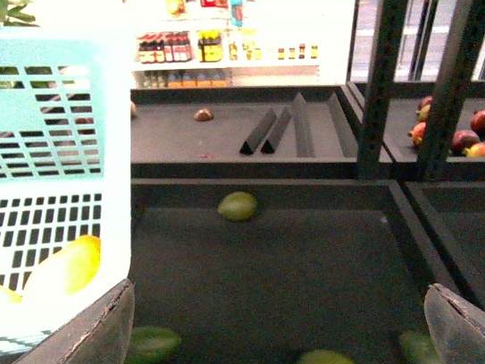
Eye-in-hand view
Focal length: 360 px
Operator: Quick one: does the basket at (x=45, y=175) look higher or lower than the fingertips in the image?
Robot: In the image, the basket at (x=45, y=175) appears higher than the fingertips.
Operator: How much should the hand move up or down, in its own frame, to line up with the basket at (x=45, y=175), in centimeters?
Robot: The gripper should go 10.7 centimeters down.
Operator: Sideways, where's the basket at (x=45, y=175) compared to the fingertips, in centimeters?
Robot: 26.2 centimeters left, approximately.
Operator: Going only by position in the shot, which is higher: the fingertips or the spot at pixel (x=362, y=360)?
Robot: The fingertips are higher in the shot.
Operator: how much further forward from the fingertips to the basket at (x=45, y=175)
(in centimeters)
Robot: Close to 32.6 centimeters.
